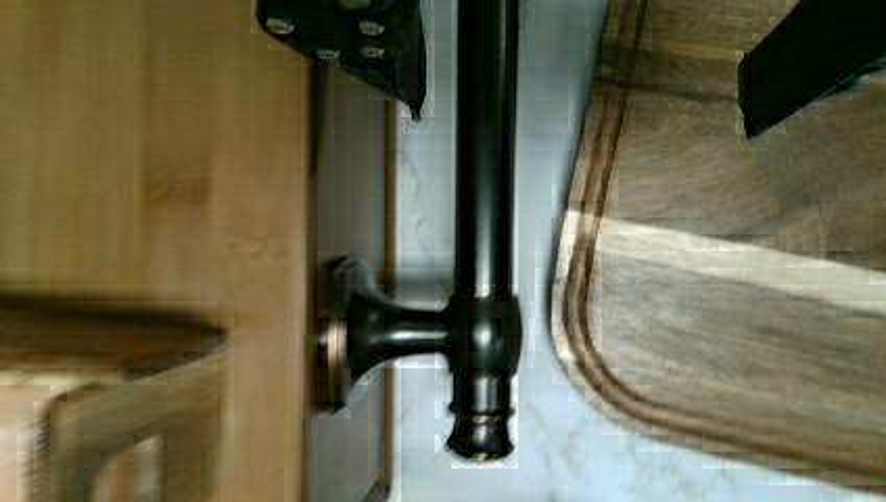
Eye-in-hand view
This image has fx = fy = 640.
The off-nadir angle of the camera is 7 degrees.
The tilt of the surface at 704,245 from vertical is 89 degrees.
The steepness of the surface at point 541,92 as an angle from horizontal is 0 degrees.
